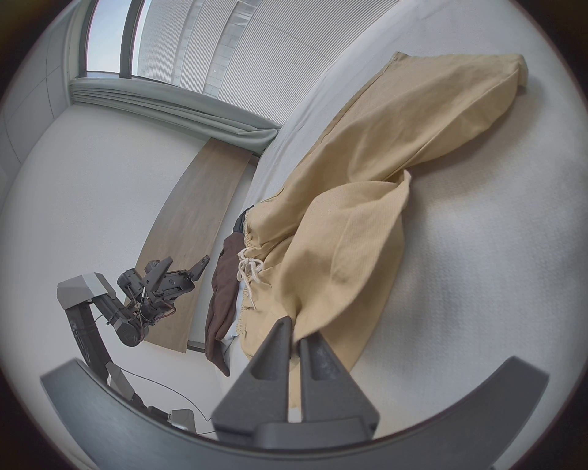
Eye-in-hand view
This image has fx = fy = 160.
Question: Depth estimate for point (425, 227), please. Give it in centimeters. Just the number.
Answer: 8.2

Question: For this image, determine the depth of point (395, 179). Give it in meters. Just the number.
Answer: 0.097

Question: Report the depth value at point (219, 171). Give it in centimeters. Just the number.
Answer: 105.0

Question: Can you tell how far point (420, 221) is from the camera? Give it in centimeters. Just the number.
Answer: 8.6

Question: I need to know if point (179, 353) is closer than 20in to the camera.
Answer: nope

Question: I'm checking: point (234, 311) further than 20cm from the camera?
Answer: yep

